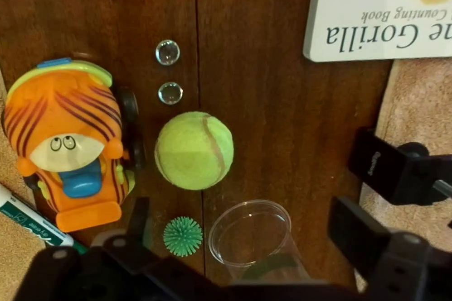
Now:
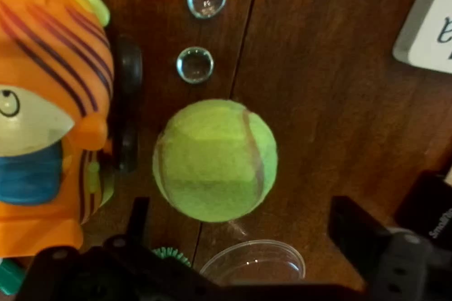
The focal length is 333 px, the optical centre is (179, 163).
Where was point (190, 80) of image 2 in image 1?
[169, 102]
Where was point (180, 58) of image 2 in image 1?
[159, 91]
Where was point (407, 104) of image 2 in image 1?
[327, 85]
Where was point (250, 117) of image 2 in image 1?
[209, 120]
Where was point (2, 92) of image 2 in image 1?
[65, 137]
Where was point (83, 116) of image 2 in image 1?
[108, 141]
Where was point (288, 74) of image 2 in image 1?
[234, 84]
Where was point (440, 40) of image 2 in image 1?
[329, 42]
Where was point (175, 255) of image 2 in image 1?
[188, 221]
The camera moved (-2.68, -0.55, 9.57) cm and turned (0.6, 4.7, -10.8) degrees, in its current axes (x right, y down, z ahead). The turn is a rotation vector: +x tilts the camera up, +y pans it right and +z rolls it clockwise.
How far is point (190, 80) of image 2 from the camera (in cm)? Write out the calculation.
Same point in image 1: (169, 102)
Lens distortion: small
Without the rotation = (169, 102) rotated by (-0.6, -4.7, 10.8) degrees = (153, 102)
Disparity in x = 153 - 190 = -37 px
Pixels from centre = 153 - 179 = -26 px
Depth = (focal length * move right - pixels from centre * move ahead) / disparity = (333 * (-2.68) - (-26) * 9.57) / (-37) = (-892.44 - (-248.82)) / (-37) = -643.62 / (-37) = 17.4 cm
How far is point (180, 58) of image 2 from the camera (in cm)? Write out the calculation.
Same point in image 1: (159, 91)
Lens distortion: small
Without the rotation = (159, 91) rotated by (-0.6, -4.7, 10.8) degrees = (145, 89)
Disparity in x = 145 - 180 = -35 px
Pixels from centre = 145 - 179 = -34 px
Depth = (focal length * move right - pixels from centre * move ahead) / disparity = (333 * (-2.68) - (-34) * 9.57) / (-35) = (-892.44 - (-325.38)) / (-35) = -567.06 / (-35) = 16.2 cm
